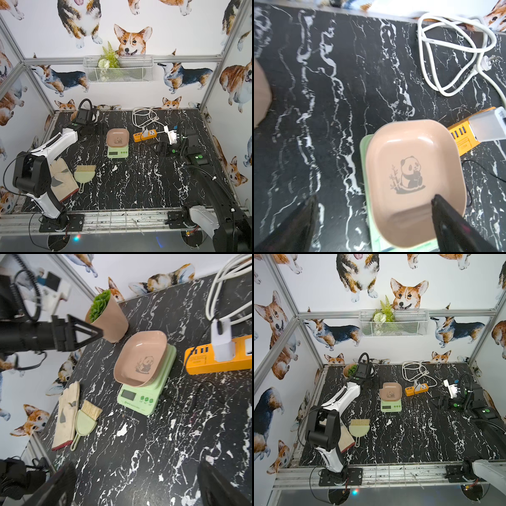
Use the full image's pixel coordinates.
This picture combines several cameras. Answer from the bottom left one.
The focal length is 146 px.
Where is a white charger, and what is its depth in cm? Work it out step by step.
Location: (223, 344)
Edge pixels: (218, 320), (226, 361)
Size in pixels = √((226 − 218)² + (361 − 320)²) = 42 px
Actual size ≈ 7.1 cm
Distance from the camera = focal length × actual size / size in pixels = 146 × 7.1 / 42 = 24.7 cm
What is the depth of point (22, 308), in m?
0.257
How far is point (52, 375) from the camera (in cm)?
75.2
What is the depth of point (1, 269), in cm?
55.6
